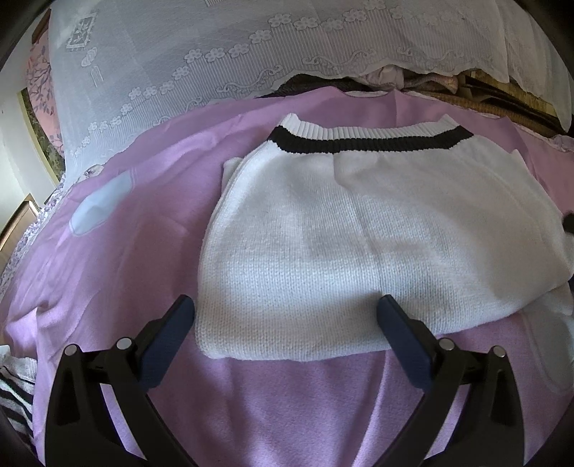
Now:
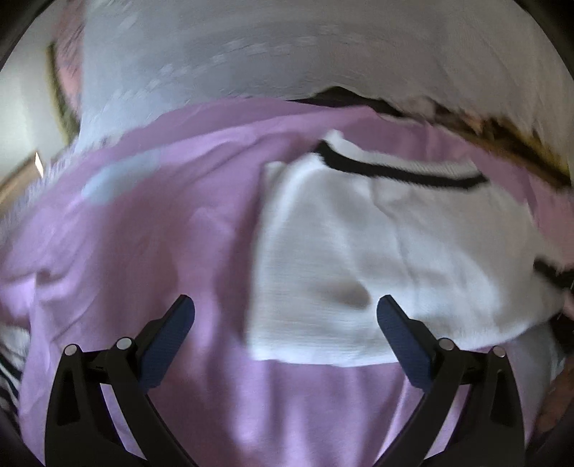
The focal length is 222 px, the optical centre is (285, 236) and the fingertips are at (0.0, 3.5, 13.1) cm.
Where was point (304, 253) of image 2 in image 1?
[250, 242]
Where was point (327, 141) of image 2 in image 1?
[284, 126]
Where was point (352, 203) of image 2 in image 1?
[308, 183]
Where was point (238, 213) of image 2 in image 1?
[197, 215]
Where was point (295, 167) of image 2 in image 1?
[249, 159]
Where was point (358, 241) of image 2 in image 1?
[311, 221]
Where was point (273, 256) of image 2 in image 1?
[218, 250]
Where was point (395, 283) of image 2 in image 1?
[353, 262]
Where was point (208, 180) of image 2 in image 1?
[172, 189]
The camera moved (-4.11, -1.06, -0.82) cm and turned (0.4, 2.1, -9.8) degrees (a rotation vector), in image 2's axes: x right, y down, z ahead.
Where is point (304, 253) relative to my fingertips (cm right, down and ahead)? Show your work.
Same point in image 1: (250, 242)
Lens distortion: small
Corrected for the turn = (250, 242) rotated by (-0.4, -2.1, 9.8) degrees = (241, 237)
Shift in x = 241 - 304 = -63 px
Pixels from centre = 241 - 285 = -44 px
Depth = (focal length × move right - pixels from centre × move ahead) / shift = (222 × (-4.11) - (-44) × (-0.82)) / (-63) = (-912.42 - 36.08) / (-63) = -948.5 / (-63) = 15.1 cm
Right of the camera = (x - centre x) × depth / focal length = (304 - 285) × 15.1 / 222 = 1.3 cm
Down from the camera = (y - centre y) × depth / focal length = (253 - 236) × 15.1 / 222 = 1.2 cm
From the fingertips = (right, down, depth) - fingertips = (1.3, 1.2, 15.1) - (0.0, 3.5, 13.1) = (1.3, -2.3, 2.0) cm
Would closing now pinch that exact spot? no
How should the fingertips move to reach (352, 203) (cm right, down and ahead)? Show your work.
Same point in image 1: (308, 183)
Lens distortion: small
Corrected for the turn = (308, 183) rotated by (-0.4, -2.1, 9.8) degrees = (308, 189)
Shift in x = 308 - 352 = -44 px
Pixels from centre = 308 - 285 = 23 px
Depth = (focal length × move right - pixels from centre × move ahead) / shift = (222 × (-4.11) - 23 × (-0.82)) / (-44) = (-912.42 - (-18.86)) / (-44) = -893.56 / (-44) = 20.3 cm
Right of the camera ≈ 6.3 cm
Down from the camera ≈ -3.2 cm
From the fingertips = (right, down, depth) - fingertips = (6.3, -3.2, 20.3) - (0.0, 3.5, 13.1) = (6.3, -6.7, 7.2) cm
Would closing now pinch that exact spot? no
